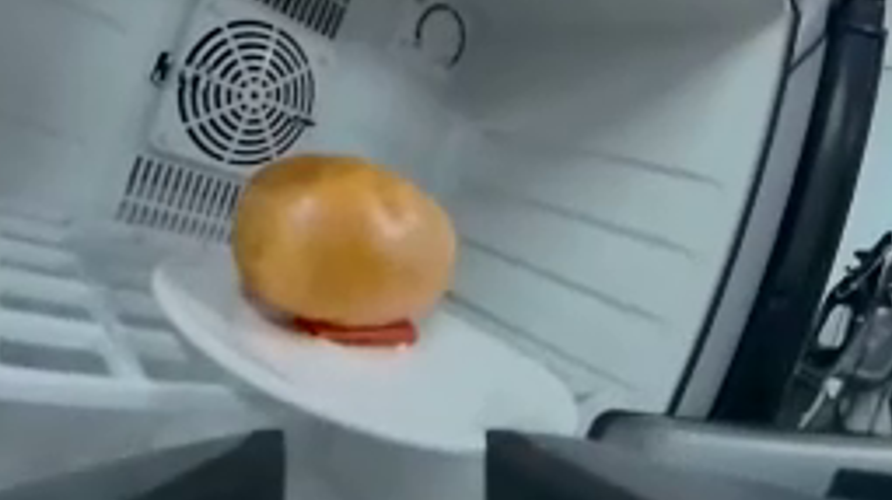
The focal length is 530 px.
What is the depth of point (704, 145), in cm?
26.7
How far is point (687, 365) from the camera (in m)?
0.250
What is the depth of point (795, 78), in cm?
25.3
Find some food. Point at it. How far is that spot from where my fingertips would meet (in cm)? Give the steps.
Where the fingertips would meet: pixel (438, 420), depth ≈ 11.0 cm
Food: pixel (348, 250), depth ≈ 15.3 cm
Ahead = object depth - fingertip depth = 15.3 - 11.0 = 4.3 cm
Right of the fingertips ≈ -2.4 cm
Down from the fingertips ≈ -3.2 cm
Total distance = √(ahead² + right² + down²) = √(4.3² + (-2.4)² + (-3.2)²) = 5.9 cm
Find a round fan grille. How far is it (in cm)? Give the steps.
Position in the image: (246, 82)
Edge pixels: (244, 22), (244, 166)
Apparent size = 166 - 22 = 144 px
Physical size ≈ 7.9 cm
Distance from the camera = focal length · physical size / apparent size = 530 · 7.9 / 144 = 29.1 cm
